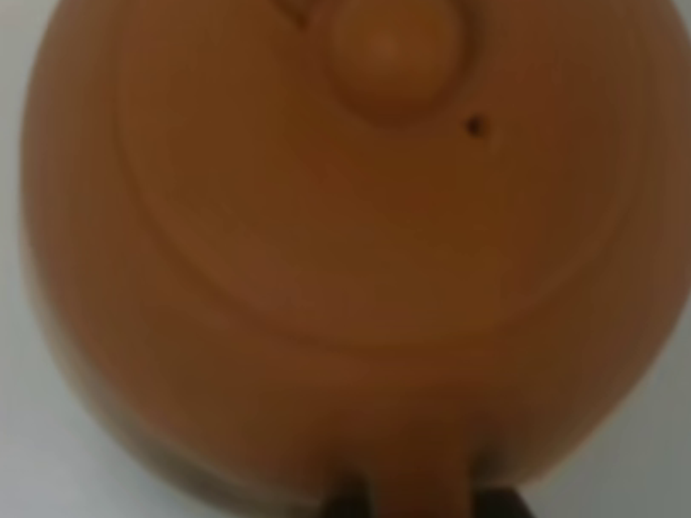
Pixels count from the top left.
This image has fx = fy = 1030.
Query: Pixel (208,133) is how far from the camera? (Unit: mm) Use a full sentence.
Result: Relative to the camera, pixel (208,133) sits at a depth of 157 mm.
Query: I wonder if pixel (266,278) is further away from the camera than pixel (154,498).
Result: no
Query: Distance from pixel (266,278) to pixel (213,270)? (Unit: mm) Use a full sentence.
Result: A straight line from pixel (213,270) to pixel (266,278) would be 8 mm long.
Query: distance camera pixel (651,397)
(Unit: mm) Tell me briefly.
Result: The depth of pixel (651,397) is 176 mm.
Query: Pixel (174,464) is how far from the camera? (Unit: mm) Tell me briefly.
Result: The picture puts pixel (174,464) at a depth of 173 mm.
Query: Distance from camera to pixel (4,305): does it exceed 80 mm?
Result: yes
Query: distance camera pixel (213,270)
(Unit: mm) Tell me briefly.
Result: The camera's distance to pixel (213,270) comes out to 151 mm.
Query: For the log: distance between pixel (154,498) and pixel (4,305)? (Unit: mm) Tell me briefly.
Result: Pixel (154,498) and pixel (4,305) are 42 mm apart.
